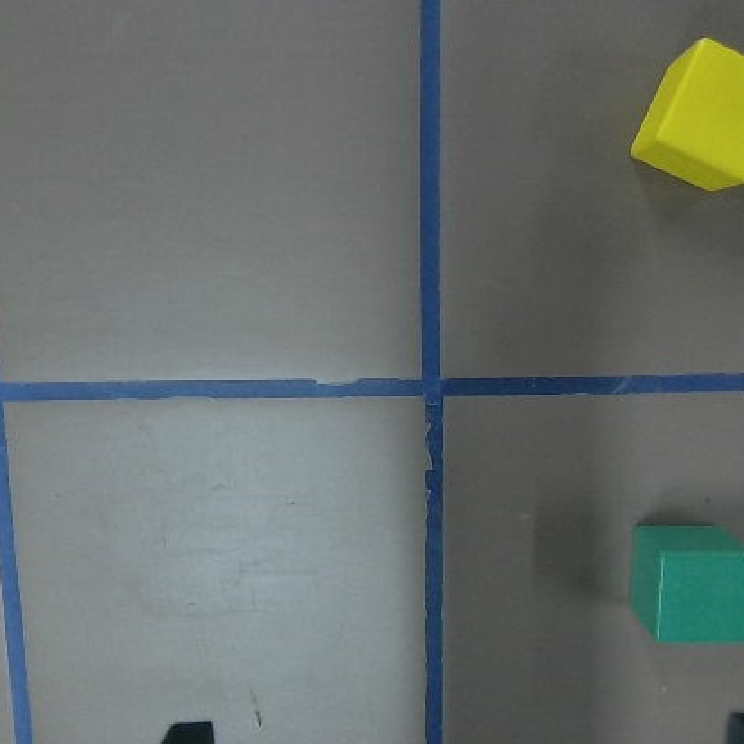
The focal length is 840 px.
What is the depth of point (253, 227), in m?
0.437
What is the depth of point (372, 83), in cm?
42.4
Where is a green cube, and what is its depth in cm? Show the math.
Position in the image: (692, 575)
Edge pixels: (692, 526), (692, 642)
Size in the image = 642 - 526 = 116 px
Physical size ≈ 6.1 cm
Distance from the camera = focal length × physical size / size in the image = 840 × 6.1 / 116 = 44.2 cm
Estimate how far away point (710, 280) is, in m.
0.444
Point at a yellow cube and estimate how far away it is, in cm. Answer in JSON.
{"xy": [712, 117], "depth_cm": 38.1}
